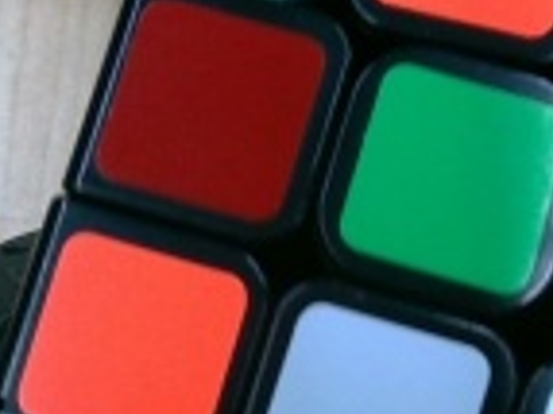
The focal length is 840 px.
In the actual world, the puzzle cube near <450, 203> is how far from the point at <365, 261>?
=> About 7 mm.
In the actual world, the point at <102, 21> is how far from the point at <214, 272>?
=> About 98 mm.
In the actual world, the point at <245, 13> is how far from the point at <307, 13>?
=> About 4 mm.
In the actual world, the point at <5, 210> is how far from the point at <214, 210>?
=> About 83 mm.
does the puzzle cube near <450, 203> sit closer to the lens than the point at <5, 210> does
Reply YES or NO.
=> YES.
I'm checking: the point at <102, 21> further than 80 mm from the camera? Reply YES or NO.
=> YES.
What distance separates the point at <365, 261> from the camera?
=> About 56 mm.
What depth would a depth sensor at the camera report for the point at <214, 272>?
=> About 57 mm.
